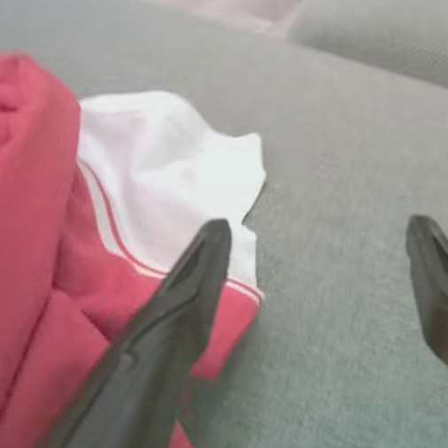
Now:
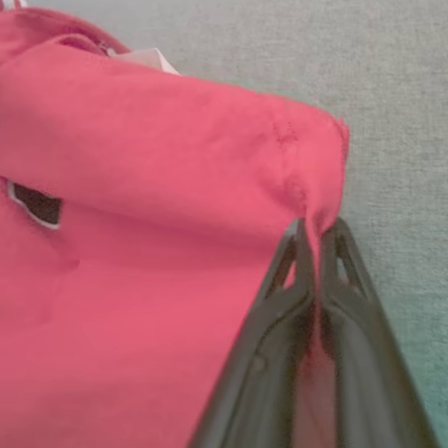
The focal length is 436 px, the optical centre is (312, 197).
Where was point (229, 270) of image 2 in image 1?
out of view
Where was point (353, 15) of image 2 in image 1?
out of view
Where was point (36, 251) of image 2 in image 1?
out of view
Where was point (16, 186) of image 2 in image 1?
hidden
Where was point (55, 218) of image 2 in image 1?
hidden
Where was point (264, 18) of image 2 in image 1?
[436, 199]
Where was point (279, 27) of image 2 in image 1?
out of view
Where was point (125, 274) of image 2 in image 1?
out of view
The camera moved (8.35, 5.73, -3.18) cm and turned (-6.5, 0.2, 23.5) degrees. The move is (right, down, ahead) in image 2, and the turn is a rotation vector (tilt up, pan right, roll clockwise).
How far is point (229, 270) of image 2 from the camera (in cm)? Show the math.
Match in image 1: out of view, so can't triangulate
Estimated depth ≈ 14.0 cm
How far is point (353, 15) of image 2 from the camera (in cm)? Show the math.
Match in image 1: out of view, so can't triangulate
Estimated depth ≈ 24.9 cm
